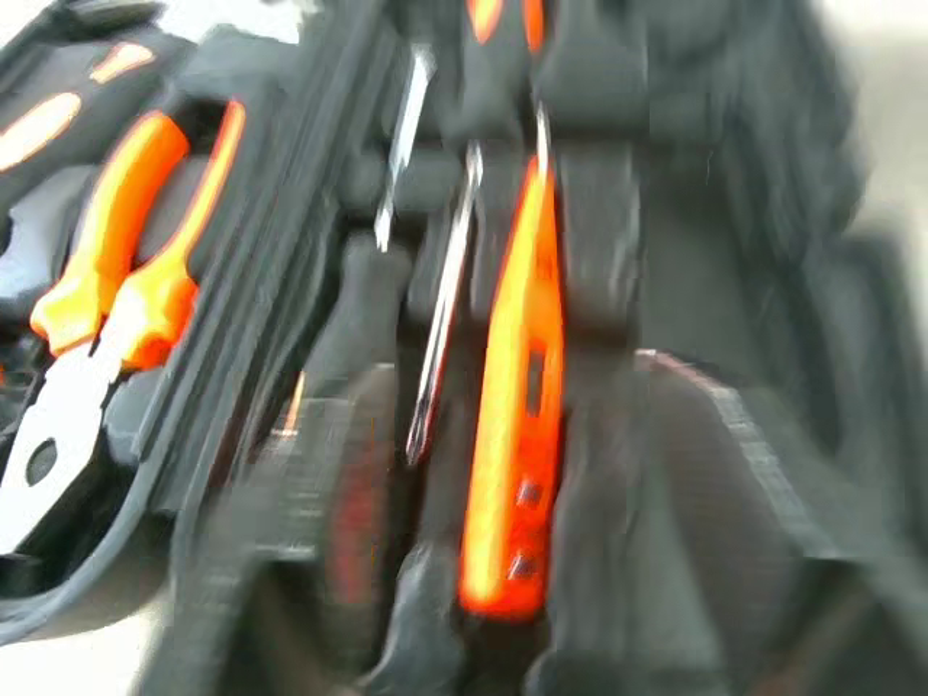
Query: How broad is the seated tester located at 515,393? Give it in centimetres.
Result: About 1.9 centimetres across.
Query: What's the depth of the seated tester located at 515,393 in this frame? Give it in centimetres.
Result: The seated tester located at 515,393 sits about 11.9 centimetres away.
